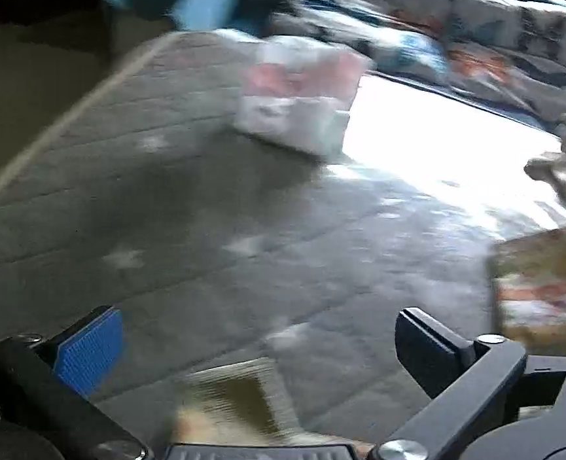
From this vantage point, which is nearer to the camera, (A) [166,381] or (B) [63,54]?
(A) [166,381]

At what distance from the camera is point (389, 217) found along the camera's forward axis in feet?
1.177

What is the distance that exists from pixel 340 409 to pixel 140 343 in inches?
4.29

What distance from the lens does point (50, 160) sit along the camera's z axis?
1.094ft

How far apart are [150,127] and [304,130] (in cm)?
12.8

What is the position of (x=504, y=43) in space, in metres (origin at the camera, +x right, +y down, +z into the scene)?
(0.775, -0.630, 1.468)

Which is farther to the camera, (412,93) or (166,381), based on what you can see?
(412,93)

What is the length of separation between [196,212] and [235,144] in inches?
3.60

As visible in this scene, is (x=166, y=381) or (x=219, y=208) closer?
(x=166, y=381)

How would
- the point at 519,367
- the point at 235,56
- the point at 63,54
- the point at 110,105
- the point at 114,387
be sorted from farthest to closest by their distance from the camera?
1. the point at 63,54
2. the point at 235,56
3. the point at 110,105
4. the point at 114,387
5. the point at 519,367

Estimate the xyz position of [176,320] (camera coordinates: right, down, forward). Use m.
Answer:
(-0.058, 0.050, 0.258)

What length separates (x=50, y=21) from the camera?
2124mm

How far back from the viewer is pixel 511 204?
1.332ft

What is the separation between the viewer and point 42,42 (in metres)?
1.933

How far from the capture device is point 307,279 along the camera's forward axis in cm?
29.9

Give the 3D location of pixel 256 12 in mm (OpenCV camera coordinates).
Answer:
(-84, -735, 1530)

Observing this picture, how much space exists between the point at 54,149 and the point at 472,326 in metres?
0.329

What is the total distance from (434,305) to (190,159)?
0.209m

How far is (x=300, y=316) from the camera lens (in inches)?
10.88

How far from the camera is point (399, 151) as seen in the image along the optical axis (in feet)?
1.423

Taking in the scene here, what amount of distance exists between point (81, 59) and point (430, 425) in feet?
6.975

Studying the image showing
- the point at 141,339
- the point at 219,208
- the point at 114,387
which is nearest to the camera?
the point at 114,387

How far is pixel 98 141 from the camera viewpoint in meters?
0.363
